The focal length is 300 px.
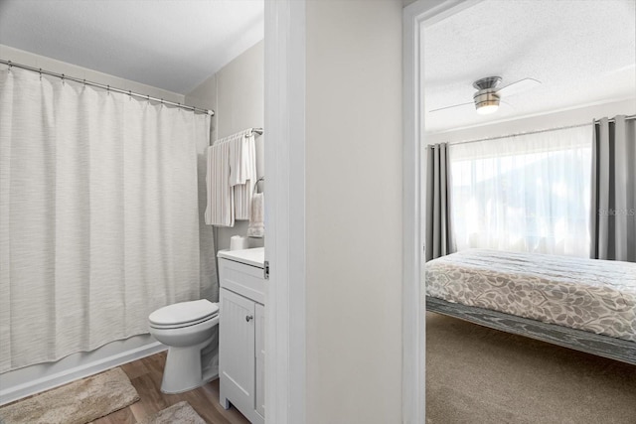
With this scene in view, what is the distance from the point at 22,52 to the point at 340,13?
2.60 m

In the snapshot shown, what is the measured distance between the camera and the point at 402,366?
1.33 meters

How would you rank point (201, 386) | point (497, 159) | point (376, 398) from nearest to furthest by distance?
point (376, 398) → point (201, 386) → point (497, 159)

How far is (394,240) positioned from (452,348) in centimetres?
176

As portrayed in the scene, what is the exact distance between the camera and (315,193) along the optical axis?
3.24 feet

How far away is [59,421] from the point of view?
5.41ft

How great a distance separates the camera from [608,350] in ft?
6.18

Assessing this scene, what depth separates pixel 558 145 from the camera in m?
3.76

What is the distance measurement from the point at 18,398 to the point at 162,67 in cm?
252

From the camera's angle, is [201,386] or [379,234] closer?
[379,234]

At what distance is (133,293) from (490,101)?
361cm

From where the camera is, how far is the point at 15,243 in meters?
1.89

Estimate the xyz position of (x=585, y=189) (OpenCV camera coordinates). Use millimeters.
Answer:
(3167, -270, 3559)

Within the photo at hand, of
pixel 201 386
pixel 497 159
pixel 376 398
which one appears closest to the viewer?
pixel 376 398

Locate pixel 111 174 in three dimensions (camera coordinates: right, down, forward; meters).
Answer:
(-1.57, -0.29, 2.29)

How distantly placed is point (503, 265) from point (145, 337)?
122 inches

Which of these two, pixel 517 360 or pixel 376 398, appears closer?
pixel 376 398

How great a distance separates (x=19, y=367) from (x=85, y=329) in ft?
1.22

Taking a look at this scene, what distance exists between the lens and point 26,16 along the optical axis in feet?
6.07

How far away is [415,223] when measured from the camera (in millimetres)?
1310

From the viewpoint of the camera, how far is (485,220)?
14.5ft

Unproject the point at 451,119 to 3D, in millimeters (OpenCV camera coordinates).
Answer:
(1861, -1287, 4191)
